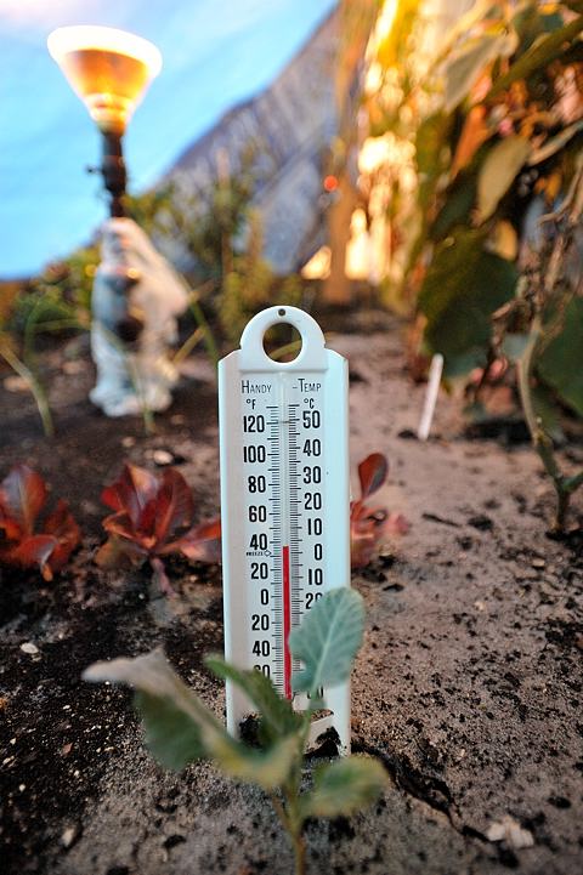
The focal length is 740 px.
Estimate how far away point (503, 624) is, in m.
0.38
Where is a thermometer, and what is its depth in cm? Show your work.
Pixel: (281, 503)
Edge pixels: (284, 306), (310, 739)
Apparent size = sqrt((310 - 284)**2 + (739 - 306)**2) = 434 px
Actual size ~ 18.5 cm
Distance from the camera = focal length * actual size / apparent size = 740 * 18.5 / 434 = 31.5 cm
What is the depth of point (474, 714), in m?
0.33
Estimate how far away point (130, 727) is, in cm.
33.3
